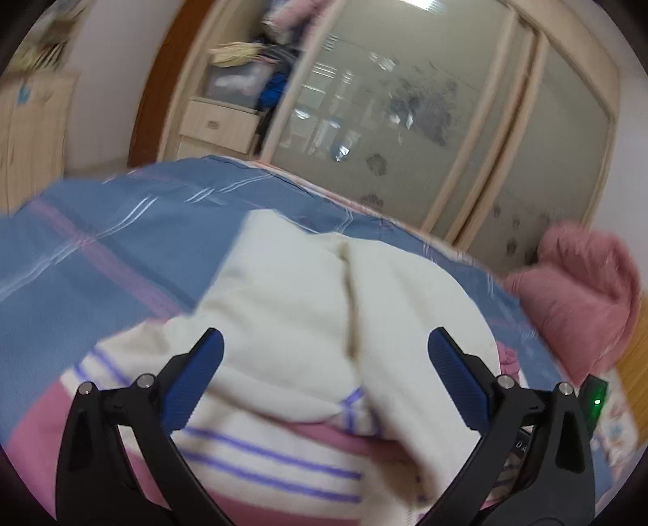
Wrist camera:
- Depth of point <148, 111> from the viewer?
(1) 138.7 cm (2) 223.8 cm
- 1
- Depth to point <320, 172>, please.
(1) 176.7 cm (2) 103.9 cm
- 2
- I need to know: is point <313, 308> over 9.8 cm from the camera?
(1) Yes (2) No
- 1
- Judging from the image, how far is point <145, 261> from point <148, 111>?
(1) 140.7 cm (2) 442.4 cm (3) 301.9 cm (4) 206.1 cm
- 4
